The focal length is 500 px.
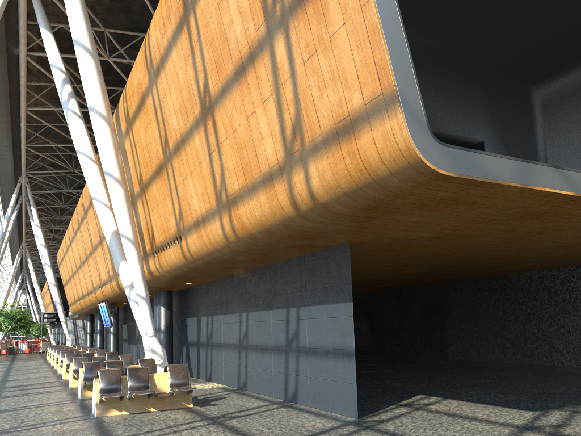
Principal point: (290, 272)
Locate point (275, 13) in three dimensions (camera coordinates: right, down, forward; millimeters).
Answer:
(-186, -3191, 6179)

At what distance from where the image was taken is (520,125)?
48.8ft

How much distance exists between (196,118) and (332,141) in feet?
13.7

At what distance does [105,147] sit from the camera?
13419 millimetres

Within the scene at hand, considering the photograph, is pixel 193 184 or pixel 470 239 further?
pixel 193 184

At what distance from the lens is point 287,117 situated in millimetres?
6479

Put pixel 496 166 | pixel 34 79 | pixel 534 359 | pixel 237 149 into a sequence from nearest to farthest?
pixel 496 166, pixel 237 149, pixel 534 359, pixel 34 79

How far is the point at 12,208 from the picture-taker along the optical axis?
40603mm

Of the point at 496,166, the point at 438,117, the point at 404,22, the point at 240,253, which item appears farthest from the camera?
the point at 438,117

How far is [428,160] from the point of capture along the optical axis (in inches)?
192

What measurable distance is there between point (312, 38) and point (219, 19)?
2.47 metres

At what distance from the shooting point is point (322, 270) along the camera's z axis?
31.4ft

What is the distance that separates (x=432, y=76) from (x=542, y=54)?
3.14m

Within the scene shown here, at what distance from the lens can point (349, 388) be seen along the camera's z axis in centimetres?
867

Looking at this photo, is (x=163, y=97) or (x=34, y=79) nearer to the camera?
(x=163, y=97)

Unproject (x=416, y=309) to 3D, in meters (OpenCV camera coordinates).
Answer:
(5.66, 1.66, 22.54)

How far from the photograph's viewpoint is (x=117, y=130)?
14.2m

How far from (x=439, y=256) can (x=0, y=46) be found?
2129 cm

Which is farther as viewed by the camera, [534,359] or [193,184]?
[534,359]

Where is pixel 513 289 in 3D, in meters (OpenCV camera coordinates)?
(8.06, 0.63, 18.05)

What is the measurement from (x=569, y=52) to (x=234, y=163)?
11.0 metres

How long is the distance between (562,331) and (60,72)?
1877 cm

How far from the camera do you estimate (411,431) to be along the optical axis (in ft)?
24.2
